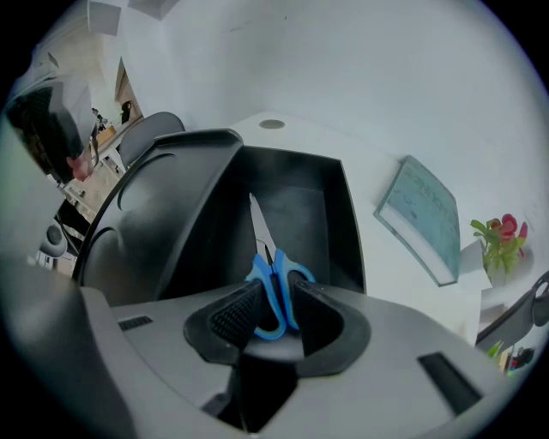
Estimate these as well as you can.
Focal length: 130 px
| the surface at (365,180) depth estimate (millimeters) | 196 |
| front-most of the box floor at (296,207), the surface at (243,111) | box floor at (296,207) |
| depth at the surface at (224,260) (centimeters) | 12.2 |
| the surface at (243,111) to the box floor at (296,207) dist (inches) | 19.0 |
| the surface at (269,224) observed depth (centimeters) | 14.4 |
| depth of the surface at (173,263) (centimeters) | 6.2 |
